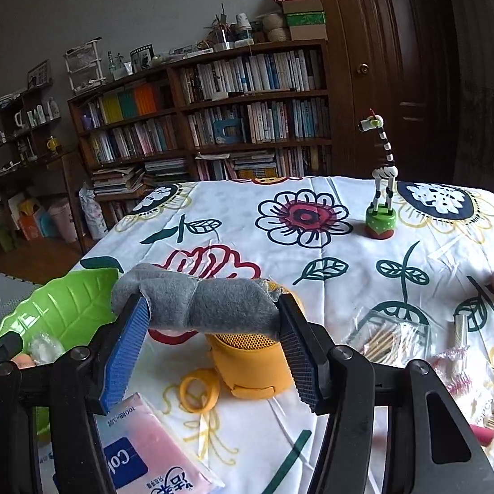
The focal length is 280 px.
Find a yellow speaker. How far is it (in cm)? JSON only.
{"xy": [250, 363], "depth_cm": 15.7}
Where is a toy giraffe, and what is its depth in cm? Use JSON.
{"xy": [379, 221], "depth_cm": 31.2}
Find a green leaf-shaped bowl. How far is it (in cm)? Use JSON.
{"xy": [71, 306], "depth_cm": 31.4}
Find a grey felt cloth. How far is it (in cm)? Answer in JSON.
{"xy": [185, 302], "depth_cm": 11.4}
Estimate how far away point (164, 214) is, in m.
0.501
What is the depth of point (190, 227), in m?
0.441
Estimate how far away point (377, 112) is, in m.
1.250
